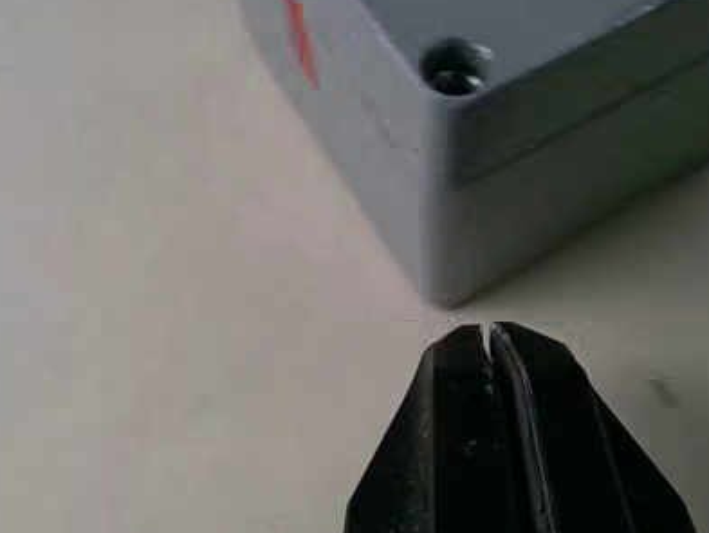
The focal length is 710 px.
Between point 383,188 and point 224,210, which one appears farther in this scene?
point 224,210

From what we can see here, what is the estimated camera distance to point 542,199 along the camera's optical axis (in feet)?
0.347

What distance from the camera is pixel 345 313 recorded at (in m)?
0.129

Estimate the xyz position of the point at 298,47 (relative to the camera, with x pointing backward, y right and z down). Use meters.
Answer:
(-0.117, -0.009, -0.035)

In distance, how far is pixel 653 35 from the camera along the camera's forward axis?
8.2 cm

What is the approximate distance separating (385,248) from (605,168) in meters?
0.043

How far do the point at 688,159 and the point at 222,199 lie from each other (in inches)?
3.46

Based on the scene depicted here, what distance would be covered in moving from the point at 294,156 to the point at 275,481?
6.3cm

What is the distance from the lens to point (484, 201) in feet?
0.317

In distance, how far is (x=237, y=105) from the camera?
0.150 m

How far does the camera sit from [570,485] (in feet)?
0.201

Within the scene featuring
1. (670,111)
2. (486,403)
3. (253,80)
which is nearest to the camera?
(486,403)

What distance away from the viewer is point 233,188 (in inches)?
5.57

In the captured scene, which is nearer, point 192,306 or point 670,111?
point 670,111

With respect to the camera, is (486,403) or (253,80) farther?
(253,80)

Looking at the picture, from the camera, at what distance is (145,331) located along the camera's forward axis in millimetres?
130

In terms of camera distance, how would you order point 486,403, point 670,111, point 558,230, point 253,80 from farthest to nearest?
point 253,80, point 558,230, point 670,111, point 486,403

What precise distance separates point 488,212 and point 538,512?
1.94 inches

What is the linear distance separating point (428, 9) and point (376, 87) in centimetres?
1.3

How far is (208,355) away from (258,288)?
0.015 meters

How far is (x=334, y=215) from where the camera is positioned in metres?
0.137

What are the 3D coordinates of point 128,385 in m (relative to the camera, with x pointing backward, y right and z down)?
(-0.126, -0.039, 0.021)

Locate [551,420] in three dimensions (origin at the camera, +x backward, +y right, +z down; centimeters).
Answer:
(-6.9, 2.0, 1.5)
